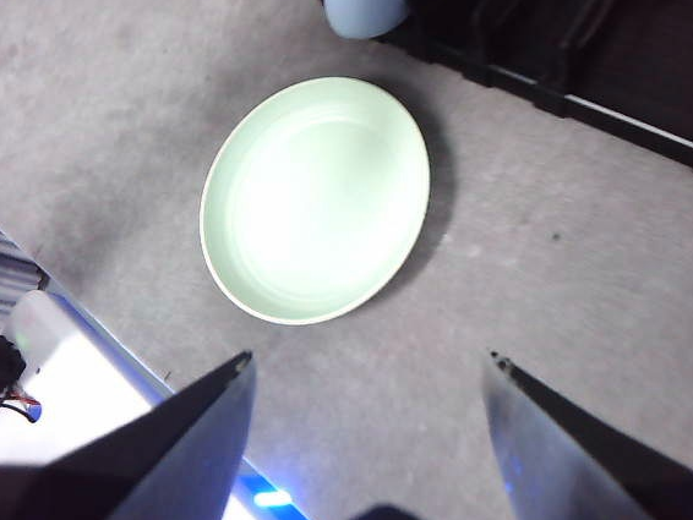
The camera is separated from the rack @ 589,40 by 38 cm.
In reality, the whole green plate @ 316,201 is 20 cm wide.
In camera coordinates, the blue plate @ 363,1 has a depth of 38 cm.
